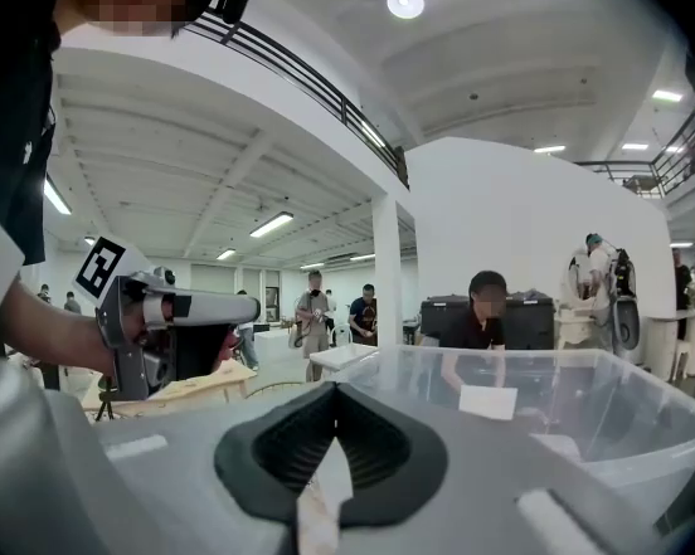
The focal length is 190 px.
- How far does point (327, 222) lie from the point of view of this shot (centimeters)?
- 344.2cm
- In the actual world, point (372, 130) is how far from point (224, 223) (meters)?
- 3.029m
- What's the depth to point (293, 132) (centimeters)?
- 129.1cm
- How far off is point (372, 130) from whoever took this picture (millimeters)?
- 2599mm
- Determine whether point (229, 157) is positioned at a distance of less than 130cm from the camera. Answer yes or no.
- No
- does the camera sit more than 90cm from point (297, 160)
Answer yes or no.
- Yes
